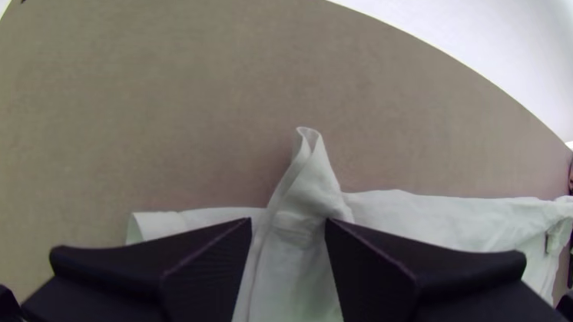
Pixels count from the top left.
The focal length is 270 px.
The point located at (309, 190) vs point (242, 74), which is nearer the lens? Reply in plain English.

The point located at (309, 190).

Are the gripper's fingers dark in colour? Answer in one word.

Yes

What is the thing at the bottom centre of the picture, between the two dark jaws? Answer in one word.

Cloth

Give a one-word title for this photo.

Fabric

